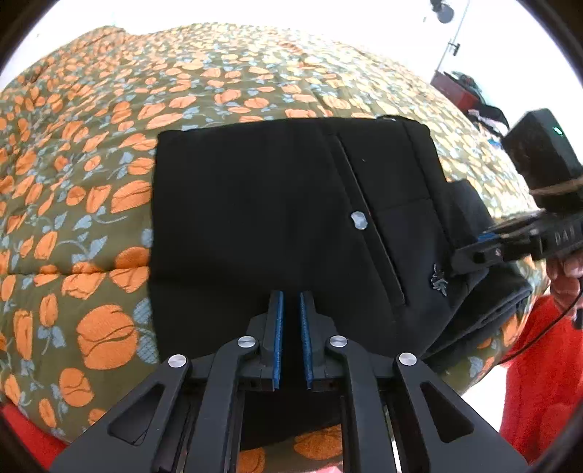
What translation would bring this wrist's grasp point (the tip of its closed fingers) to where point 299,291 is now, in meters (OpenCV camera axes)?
(0.006, -0.006, -0.003)

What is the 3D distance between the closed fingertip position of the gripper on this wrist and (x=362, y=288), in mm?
46

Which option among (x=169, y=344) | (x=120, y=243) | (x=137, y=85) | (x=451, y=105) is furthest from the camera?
(x=451, y=105)

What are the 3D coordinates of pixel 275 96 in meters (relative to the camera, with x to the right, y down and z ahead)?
(-0.021, -0.229, 0.302)

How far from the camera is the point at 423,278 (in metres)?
0.141

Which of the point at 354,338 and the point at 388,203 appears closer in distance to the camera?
the point at 354,338

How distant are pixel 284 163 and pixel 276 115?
0.164 m

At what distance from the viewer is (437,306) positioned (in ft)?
0.440

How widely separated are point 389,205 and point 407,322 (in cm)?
8.4

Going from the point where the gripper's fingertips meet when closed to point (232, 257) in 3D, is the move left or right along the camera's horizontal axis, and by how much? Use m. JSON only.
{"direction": "left", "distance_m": 0.033}

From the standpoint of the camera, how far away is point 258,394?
10.4cm

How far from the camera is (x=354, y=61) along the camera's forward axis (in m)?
0.570

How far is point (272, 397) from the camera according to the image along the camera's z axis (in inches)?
4.07

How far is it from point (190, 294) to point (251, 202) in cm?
7.0

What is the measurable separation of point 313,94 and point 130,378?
0.433 meters

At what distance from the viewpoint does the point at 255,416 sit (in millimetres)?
99

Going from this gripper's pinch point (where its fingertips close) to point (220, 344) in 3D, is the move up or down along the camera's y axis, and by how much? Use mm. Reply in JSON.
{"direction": "down", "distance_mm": 23}

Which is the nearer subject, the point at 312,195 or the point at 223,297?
the point at 223,297

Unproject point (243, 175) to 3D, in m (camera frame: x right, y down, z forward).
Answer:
(-0.031, -0.045, 0.148)

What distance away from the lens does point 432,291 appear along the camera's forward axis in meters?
0.139

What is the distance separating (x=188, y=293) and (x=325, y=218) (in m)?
0.096

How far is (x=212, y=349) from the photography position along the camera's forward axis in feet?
0.361

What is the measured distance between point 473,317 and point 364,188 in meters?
0.146

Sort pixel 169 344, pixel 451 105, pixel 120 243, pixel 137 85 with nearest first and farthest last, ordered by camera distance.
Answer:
pixel 169 344, pixel 120 243, pixel 137 85, pixel 451 105

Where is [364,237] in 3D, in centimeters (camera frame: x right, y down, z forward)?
(4.9, -0.2, 14.0)

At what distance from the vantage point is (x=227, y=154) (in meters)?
0.152

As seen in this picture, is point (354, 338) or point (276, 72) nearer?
point (354, 338)
